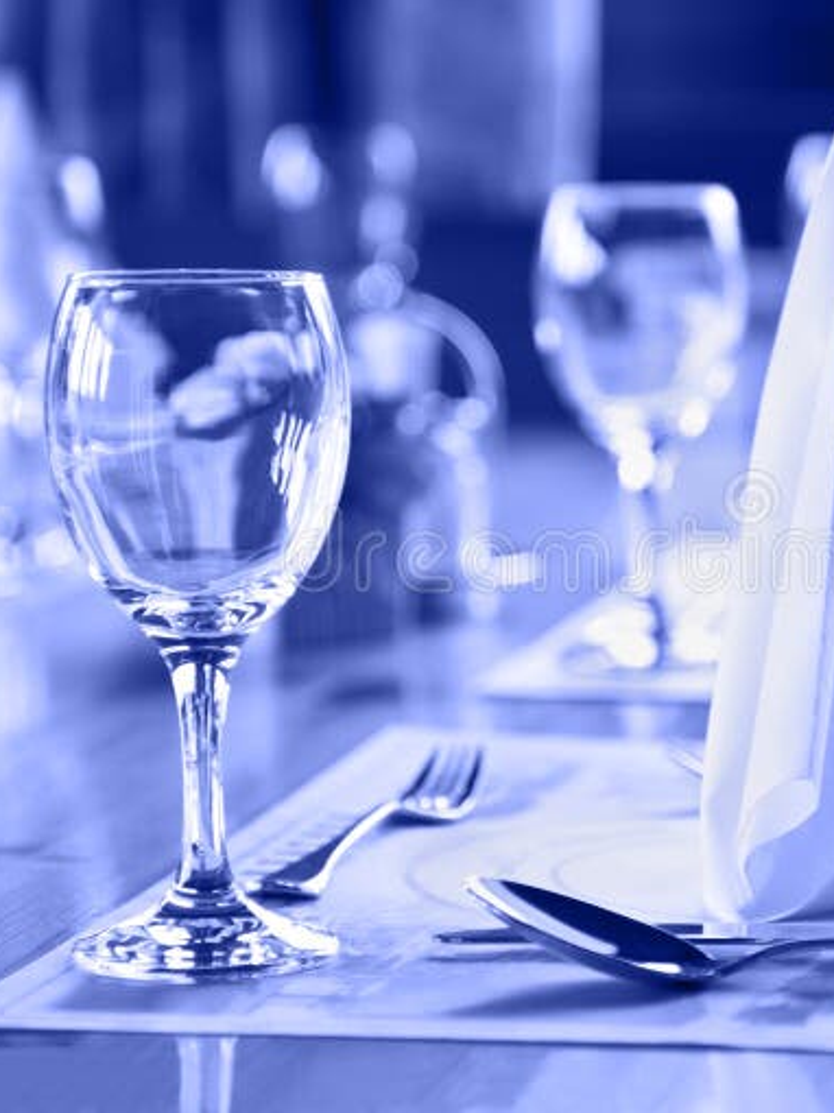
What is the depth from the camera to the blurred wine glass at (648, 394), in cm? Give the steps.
Edges: (639, 182), (639, 672)
Real span parallel to the image plane ≈ 15.2 cm
Apparent span = 672 − 182 = 490 px
Focal length ≈ 6370 px
Depth = focal length × real span / apparent span = 6370 × 15.2 / 490 = 197.6 cm
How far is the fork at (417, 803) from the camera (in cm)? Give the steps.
Edges: (273, 901), (483, 747)
Real span parallel to the image plane ≈ 6.8 cm
Apparent span = √((483 − 273)² + (901 − 747)²) = 260 px
Depth = focal length × real span / apparent span = 6370 × 6.8 / 260 = 166.6 cm
